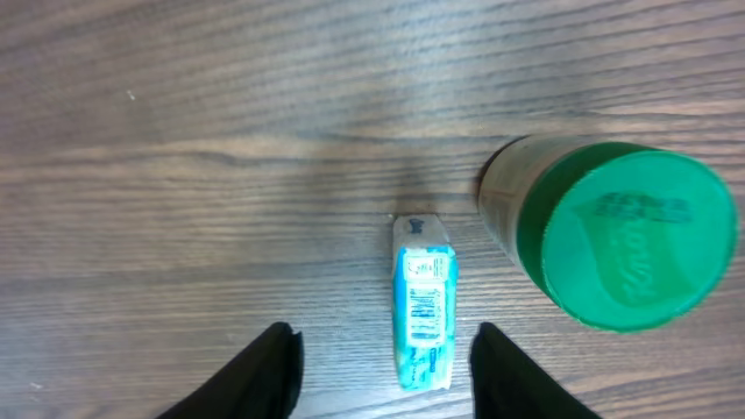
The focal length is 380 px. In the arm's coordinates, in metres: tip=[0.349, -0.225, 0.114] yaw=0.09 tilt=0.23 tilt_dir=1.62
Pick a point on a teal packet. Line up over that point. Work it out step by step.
Teal packet: at (425, 265)
Spot straight below the gripper: (370, 221)
Offset right in the image: about 0.024 m
Offset up in the image: about -0.005 m
Image right, in the arm's axes = (cos(yaw), sin(yaw)) = (cos(0.09), sin(0.09)) = (0.996, 0.090)
Image up, in the arm's axes = (-sin(yaw), cos(yaw)) = (-0.090, 0.996)
Move = offset right * image right + offset up * image up = 0.024 * (0.996, 0.090) + (-0.005) * (-0.090, 0.996) = (0.024, -0.003) m
Goal = tip + move = (0.349, -0.225) + (0.024, -0.003) = (0.373, -0.228) m
Length of the move = sqrt(0.024^2 + (-0.003)^2) = 0.024 m
Already lined up (within 0.02 m)? 0.024 >= 0.02, so no
